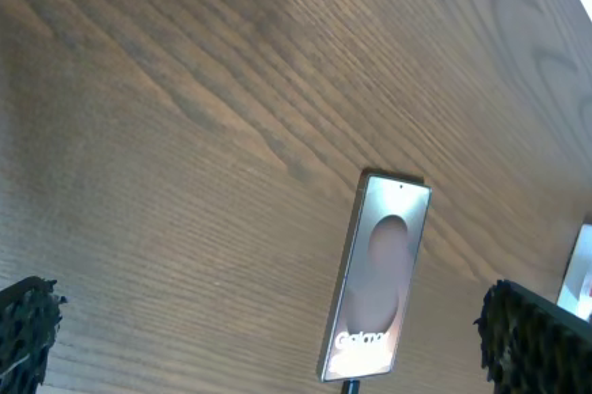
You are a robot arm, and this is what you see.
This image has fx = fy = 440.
To line the gripper up with the phone seen at (x=379, y=275), it needs to move 86 mm to the right.
The along-axis distance from the fingertips to the phone seen at (x=379, y=275) works out to 207 mm.
